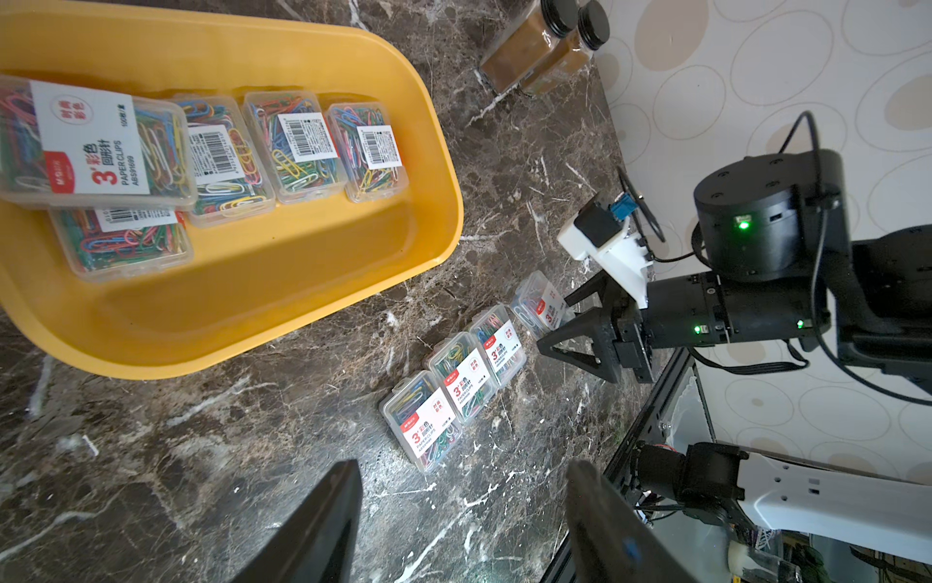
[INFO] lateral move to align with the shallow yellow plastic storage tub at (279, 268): 13 cm left
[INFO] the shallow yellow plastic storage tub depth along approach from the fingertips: 16 cm
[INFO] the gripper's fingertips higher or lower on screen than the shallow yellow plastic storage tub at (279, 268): lower
